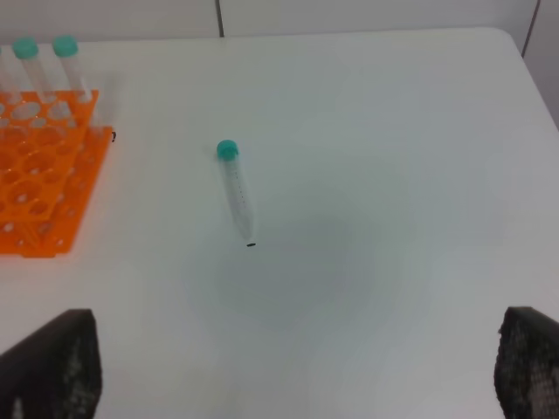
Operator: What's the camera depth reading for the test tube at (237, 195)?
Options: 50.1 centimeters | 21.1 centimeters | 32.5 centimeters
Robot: 50.1 centimeters
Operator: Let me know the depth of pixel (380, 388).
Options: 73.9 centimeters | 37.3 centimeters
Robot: 37.3 centimeters
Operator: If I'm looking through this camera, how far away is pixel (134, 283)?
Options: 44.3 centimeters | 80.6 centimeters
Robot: 44.3 centimeters
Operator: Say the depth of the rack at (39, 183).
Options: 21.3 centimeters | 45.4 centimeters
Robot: 45.4 centimeters
